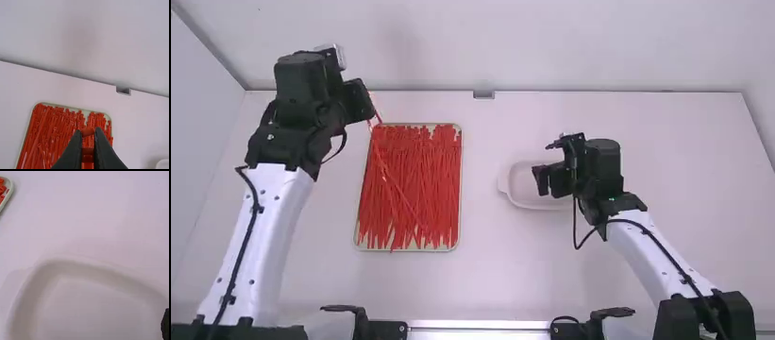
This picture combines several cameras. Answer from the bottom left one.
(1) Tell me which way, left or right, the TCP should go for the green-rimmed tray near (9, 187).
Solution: left
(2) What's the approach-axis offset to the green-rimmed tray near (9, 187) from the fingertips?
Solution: approximately 301 millimetres
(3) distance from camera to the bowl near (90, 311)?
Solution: approximately 238 millimetres
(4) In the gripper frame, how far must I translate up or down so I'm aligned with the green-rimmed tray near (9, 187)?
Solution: up by 38 millimetres
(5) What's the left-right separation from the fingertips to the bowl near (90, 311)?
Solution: right by 17 millimetres
